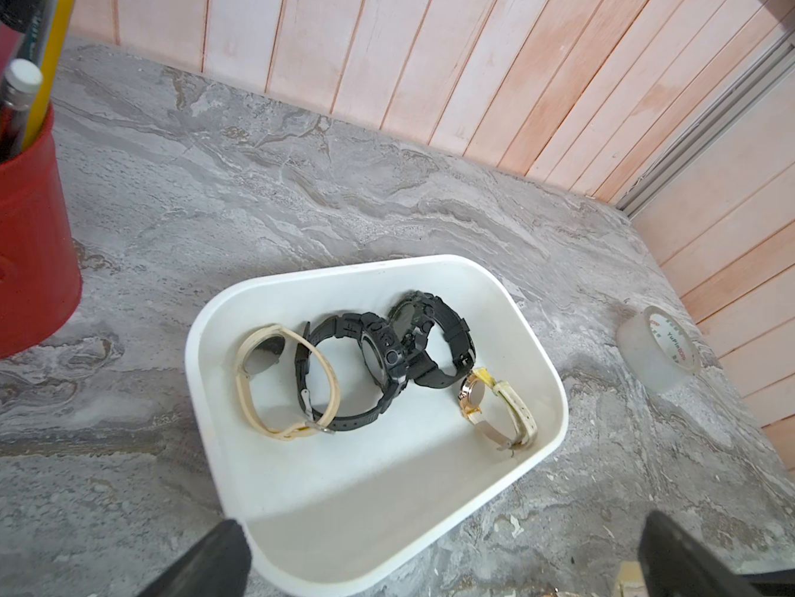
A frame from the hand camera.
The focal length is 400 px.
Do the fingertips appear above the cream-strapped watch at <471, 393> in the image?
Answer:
No.
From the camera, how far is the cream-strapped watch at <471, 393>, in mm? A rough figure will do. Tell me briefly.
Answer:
Depth: 324 mm.
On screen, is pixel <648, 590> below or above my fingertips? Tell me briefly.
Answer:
Pixel <648, 590> appears below the fingertips in the photo.
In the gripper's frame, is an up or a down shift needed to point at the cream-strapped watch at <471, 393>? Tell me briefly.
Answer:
You'd move down.
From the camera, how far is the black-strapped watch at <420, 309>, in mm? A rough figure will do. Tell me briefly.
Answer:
Depth: 298 mm.
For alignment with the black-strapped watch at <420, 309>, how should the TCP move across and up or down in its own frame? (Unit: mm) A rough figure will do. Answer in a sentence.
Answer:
Move the gripper 18 mm to the left and 48 mm down.
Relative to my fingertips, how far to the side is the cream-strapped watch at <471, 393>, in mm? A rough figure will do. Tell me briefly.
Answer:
23 mm to the right, roughly.
